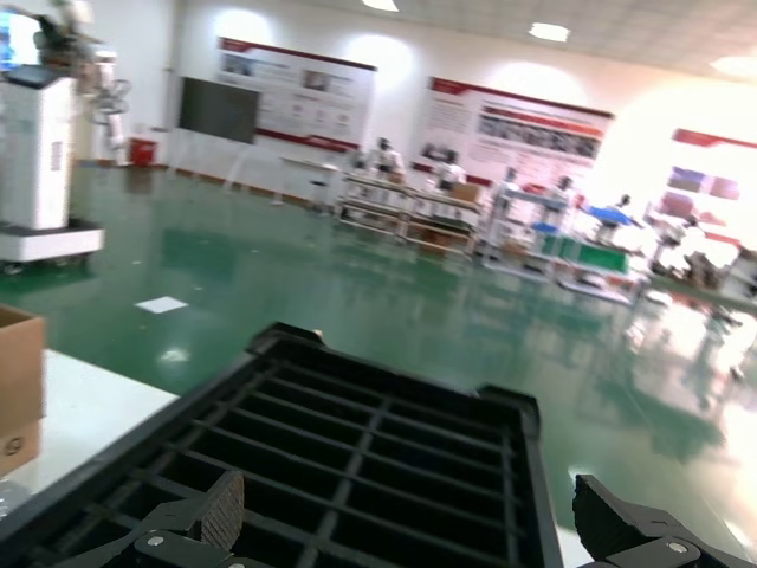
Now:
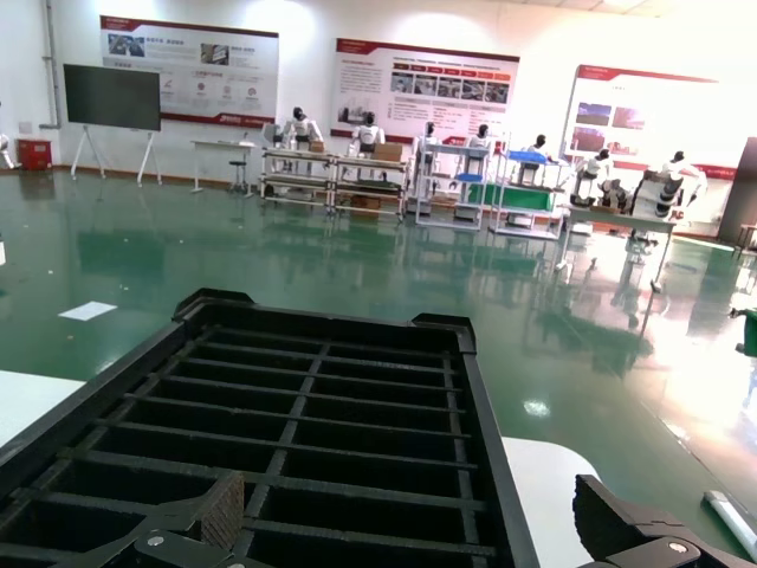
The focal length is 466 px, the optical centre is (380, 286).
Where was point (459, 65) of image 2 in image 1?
[549, 115]
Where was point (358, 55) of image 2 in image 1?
[450, 95]
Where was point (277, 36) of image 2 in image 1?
[375, 69]
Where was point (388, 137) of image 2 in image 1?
[467, 177]
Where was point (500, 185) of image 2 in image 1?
[576, 239]
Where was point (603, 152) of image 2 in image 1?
[691, 219]
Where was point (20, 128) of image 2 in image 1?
[135, 128]
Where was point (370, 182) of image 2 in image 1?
[443, 219]
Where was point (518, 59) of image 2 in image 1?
[612, 116]
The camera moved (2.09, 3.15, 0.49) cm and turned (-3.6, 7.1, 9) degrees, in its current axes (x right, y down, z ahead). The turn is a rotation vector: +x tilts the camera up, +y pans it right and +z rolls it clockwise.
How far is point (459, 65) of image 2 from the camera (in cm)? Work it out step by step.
Same point in image 1: (549, 115)
Lens distortion: small
With the camera's turn undone = (549, 115) rotated by (3.6, -7.1, -9) degrees = (459, 67)
Disparity in y = 67 - 65 = 2 px, too small to triangulate
Estimated depth ≈ 588.3 cm
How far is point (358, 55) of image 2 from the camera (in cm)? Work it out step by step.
Same point in image 1: (450, 95)
Lens distortion: small
With the camera's turn undone = (450, 95) rotated by (3.6, -7.1, -9) degrees = (360, 57)
Disparity in x = 360 - 358 = 2 px, too small to triangulate
Estimated depth ≈ 599.9 cm
